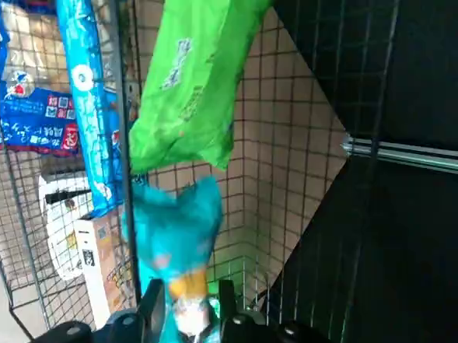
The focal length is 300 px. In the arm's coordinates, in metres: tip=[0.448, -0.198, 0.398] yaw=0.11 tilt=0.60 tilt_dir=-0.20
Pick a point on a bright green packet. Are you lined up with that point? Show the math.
Bright green packet: pixel (206, 35)
Spot straight below the gripper: (189, 288)
Error right in the picture ≈ 0.013 m
Error up in the picture ≈ 0.123 m
Picture right, in the arm's axes = (cos(yaw), sin(yaw)) = (cos(0.11), sin(0.11)) = (0.994, 0.110)
Picture up, in the arm's axes = (-sin(yaw), cos(yaw)) = (-0.110, 0.994)
Move = error right · picture right + error up · picture up = 0.013 · (0.994, 0.110) + 0.123 · (-0.110, 0.994) = (-0.001, 0.124) m
New position = tip + move = (0.448, -0.198) + (-0.001, 0.124) = (0.447, -0.074) m
Distance to move = √((-0.001)² + 0.124²) = 0.124 m
Lined up (within 0.02 m)? 0.124 ≥ 0.02, so no
